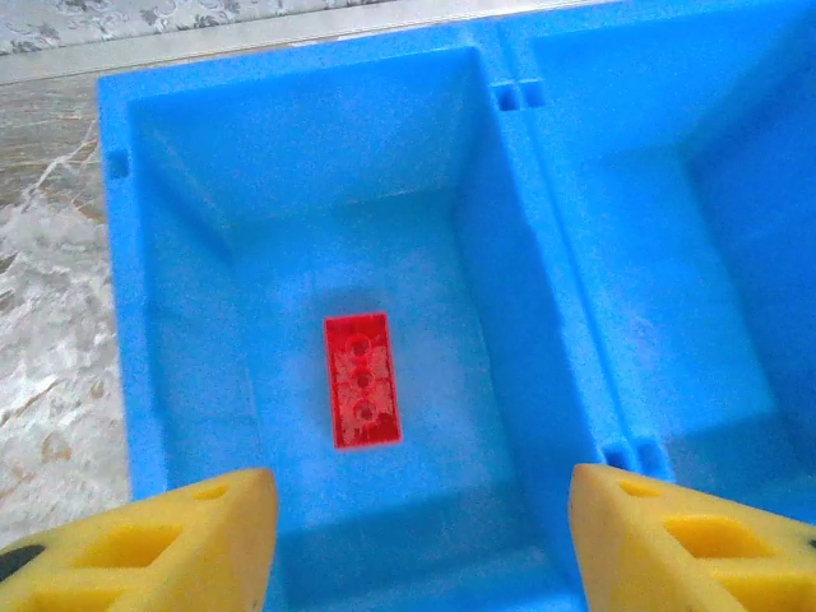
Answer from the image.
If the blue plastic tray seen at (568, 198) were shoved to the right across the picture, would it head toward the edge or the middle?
The edge
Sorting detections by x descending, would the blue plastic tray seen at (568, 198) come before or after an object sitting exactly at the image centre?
Before
